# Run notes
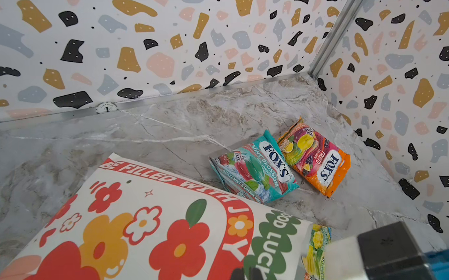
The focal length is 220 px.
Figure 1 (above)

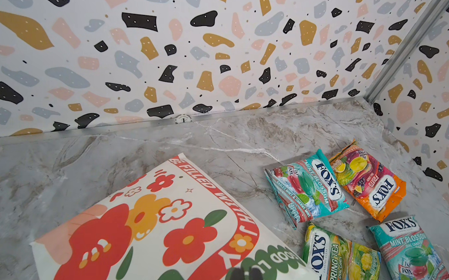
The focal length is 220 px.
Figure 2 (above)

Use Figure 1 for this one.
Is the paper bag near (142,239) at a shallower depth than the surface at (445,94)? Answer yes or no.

yes

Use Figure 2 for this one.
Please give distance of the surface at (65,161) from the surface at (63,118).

3.8 inches

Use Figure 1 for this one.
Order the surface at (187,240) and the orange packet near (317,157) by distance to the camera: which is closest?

the surface at (187,240)

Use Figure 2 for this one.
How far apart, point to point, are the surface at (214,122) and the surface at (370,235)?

16.6 inches

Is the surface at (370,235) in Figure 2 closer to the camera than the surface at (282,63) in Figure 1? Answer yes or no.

yes

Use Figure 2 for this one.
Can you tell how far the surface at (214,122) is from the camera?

21.9 inches

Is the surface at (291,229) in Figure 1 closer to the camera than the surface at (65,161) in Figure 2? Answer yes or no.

yes

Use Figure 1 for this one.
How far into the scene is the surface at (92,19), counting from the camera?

15.2 inches

